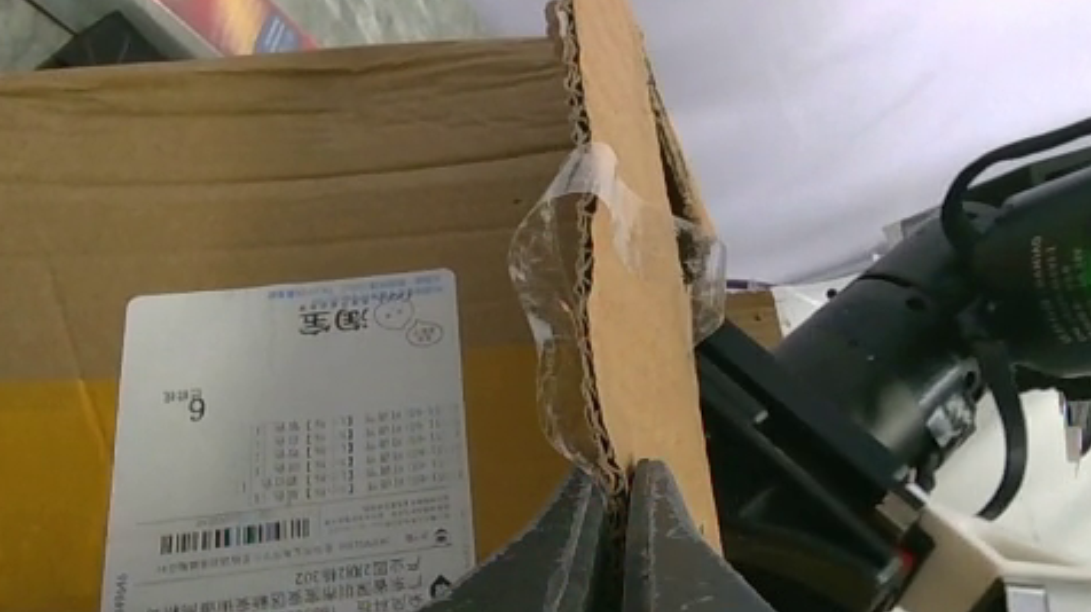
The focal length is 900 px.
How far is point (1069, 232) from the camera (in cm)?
23.2
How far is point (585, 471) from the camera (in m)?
0.133
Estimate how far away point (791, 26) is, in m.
0.751
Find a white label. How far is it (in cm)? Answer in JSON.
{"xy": [294, 484], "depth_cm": 21.0}
